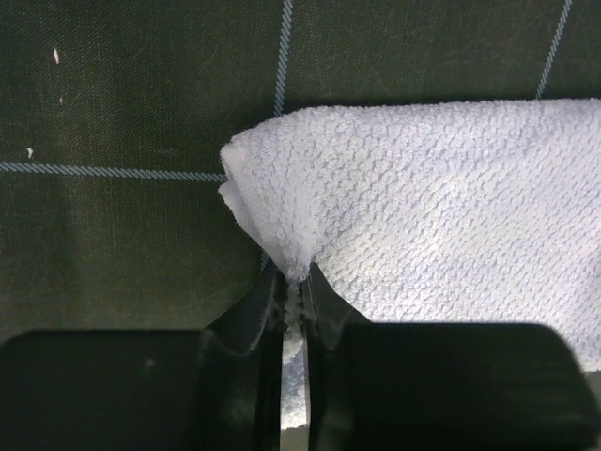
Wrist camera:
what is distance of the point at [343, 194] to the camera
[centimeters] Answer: Around 13.0 cm.
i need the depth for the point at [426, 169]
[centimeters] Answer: Around 13.3 cm.
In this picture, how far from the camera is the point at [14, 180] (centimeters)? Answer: Around 11.9 cm.
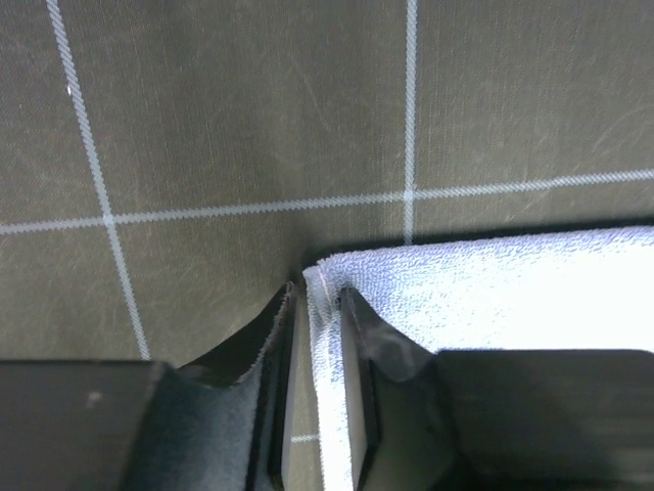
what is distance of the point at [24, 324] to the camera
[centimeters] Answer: Around 14.7 cm.
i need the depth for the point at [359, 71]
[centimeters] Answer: Around 12.6 cm.
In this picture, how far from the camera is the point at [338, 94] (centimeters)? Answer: Around 12.8 cm.
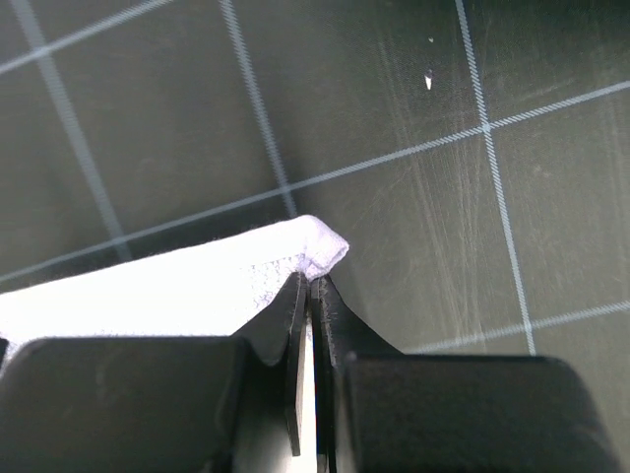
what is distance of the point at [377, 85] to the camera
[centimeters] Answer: Around 18.9 cm.
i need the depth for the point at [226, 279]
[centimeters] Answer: Around 16.3 cm.
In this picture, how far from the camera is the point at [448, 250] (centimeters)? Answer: Around 20.3 cm.
